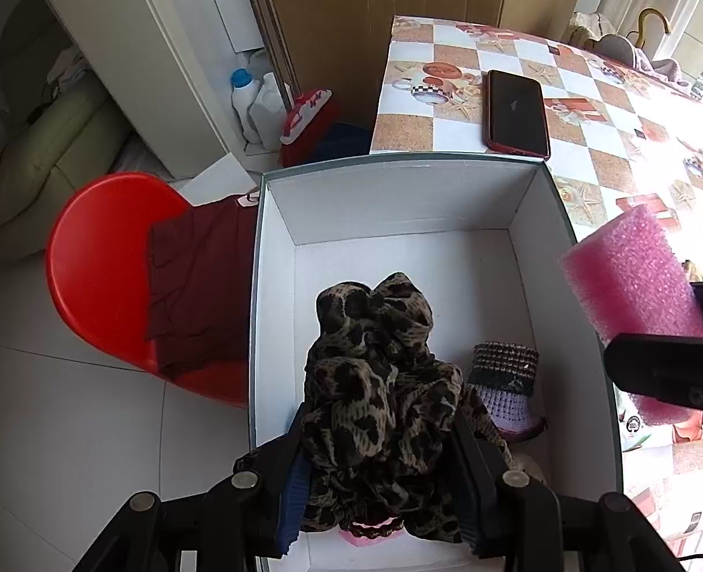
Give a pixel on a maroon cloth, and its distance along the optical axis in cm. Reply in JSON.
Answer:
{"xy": [191, 281], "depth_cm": 59.4}

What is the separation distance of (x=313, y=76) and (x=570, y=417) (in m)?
1.015

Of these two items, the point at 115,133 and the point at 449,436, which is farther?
the point at 115,133

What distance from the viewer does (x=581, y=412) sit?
183 millimetres

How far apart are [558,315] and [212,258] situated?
560 mm

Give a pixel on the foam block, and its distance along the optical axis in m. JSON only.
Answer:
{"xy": [629, 288], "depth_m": 0.081}

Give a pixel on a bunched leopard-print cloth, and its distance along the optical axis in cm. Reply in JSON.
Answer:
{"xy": [375, 367], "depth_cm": 8.7}

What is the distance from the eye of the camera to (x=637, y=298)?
0.264 ft

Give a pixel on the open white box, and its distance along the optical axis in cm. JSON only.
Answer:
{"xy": [398, 164], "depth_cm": 23.5}

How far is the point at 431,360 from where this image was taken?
0.336ft

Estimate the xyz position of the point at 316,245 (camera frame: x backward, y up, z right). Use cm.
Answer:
(-31.7, 3.6, -3.1)

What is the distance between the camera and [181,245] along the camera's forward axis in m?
0.596

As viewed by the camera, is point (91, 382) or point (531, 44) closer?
point (531, 44)

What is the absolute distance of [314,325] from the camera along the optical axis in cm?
28.9

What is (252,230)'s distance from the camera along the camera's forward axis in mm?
615

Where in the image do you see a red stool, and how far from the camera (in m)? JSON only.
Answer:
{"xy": [100, 264], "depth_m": 0.478}

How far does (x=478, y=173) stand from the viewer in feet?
0.782

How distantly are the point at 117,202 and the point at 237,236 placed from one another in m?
0.234

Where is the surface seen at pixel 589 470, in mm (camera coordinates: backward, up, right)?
(-163, -114, 150)

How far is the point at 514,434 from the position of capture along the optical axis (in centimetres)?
20.1

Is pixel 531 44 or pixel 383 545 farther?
pixel 531 44

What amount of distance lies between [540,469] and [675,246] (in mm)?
315
